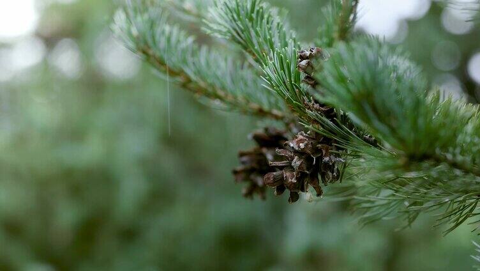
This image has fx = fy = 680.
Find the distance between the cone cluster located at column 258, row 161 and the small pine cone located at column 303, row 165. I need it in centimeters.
approx 10.6 cm
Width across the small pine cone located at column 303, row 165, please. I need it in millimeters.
Best guess: 43 mm.
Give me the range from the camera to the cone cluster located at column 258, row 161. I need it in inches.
Maybe 18.8 in.
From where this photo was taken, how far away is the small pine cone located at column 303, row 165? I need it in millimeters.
The camera is 373 mm from the small pine cone located at column 303, row 165.
